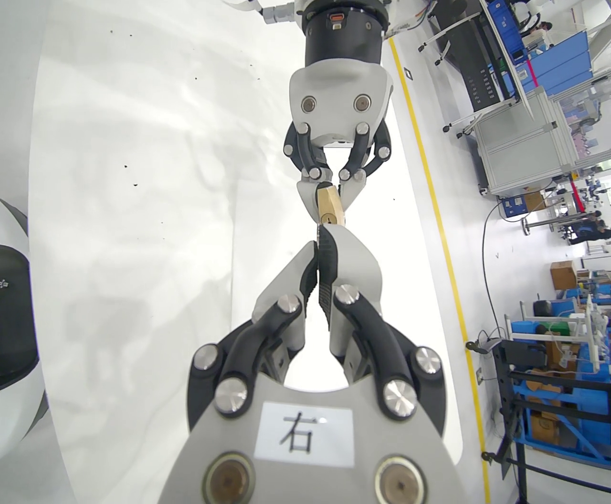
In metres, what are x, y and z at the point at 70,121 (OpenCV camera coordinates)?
(-0.246, -0.122, 0.207)

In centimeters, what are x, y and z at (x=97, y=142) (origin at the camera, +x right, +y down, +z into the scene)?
(-22.0, -10.2, 21.8)

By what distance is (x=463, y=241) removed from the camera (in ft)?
7.000

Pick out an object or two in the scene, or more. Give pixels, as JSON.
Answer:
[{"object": "keyhole", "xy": [329, 220]}]

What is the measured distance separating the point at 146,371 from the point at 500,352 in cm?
248.9

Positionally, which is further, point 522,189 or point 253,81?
point 522,189

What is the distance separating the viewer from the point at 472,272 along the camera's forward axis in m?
2.121

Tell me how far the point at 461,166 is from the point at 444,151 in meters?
0.363

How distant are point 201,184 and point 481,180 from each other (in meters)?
3.388

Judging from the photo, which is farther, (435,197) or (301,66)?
(435,197)

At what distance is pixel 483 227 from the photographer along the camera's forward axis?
97.29 inches

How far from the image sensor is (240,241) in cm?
27.8

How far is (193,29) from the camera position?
11.40 inches

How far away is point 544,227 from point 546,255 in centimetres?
67.5

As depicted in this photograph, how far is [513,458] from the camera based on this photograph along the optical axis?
6.334ft

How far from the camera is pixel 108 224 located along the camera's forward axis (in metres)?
0.213

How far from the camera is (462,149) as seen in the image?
256.5 centimetres

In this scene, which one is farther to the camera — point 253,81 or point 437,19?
point 437,19
